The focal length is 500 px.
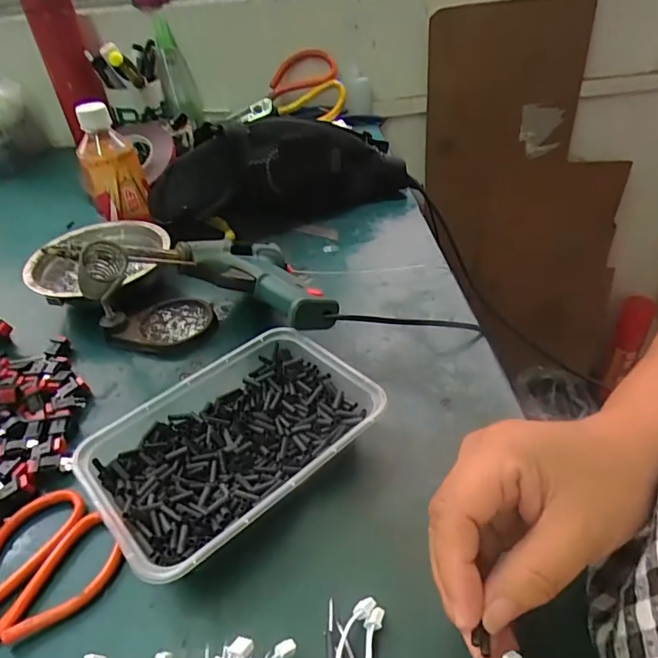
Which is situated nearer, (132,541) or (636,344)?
(132,541)

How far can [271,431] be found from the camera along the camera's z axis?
1.080ft

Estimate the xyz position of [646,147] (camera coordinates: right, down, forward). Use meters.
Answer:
(0.504, -0.288, 0.798)

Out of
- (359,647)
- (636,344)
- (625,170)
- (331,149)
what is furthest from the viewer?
(636,344)

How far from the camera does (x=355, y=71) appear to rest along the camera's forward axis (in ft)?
2.292

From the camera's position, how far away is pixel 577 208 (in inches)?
33.98

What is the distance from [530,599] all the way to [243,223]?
44.6 centimetres

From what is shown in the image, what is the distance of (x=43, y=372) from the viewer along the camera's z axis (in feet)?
1.270

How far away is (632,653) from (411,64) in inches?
30.74

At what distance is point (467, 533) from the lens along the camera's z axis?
0.627 ft

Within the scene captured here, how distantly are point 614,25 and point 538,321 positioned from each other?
510 millimetres

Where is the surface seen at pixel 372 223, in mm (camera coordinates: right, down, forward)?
(48, -115, 549)

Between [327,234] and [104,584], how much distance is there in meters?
0.379

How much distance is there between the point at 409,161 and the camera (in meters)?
0.854

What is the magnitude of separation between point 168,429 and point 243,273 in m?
0.141

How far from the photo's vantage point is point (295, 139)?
53.9 cm

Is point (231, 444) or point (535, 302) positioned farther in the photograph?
point (535, 302)

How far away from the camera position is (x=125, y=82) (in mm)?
678

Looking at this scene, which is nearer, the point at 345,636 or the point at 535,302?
the point at 345,636

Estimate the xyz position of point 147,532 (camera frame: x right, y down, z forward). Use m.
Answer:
(-0.092, 0.104, 0.257)

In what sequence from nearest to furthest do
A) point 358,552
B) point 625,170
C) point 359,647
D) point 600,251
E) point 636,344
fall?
1. point 359,647
2. point 358,552
3. point 625,170
4. point 600,251
5. point 636,344

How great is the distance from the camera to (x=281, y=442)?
0.321 meters

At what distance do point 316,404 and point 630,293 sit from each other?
88.4cm
